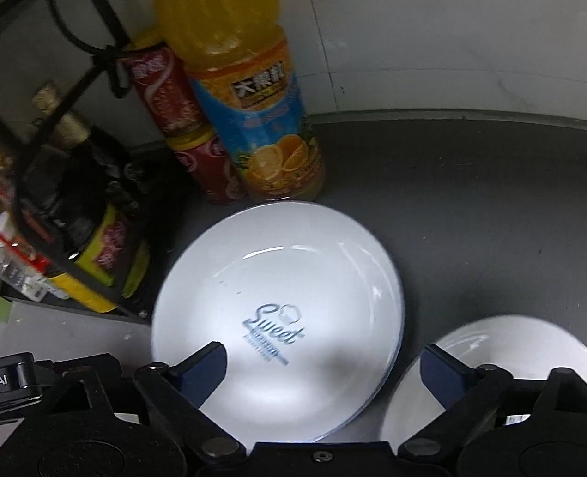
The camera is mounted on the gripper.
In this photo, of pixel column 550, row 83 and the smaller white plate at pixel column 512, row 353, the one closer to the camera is the smaller white plate at pixel column 512, row 353.
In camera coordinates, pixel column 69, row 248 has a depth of 24.4 centimetres.
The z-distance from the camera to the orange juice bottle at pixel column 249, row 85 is 22.2 centimetres.
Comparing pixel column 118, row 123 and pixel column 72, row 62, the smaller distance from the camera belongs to pixel column 72, row 62.
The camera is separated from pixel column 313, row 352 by 25.7 centimetres.
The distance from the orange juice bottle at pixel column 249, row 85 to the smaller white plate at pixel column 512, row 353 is 26.2 centimetres.
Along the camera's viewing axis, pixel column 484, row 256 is 26.3 centimetres out.
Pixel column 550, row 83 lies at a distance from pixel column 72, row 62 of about 49.3 centimetres.
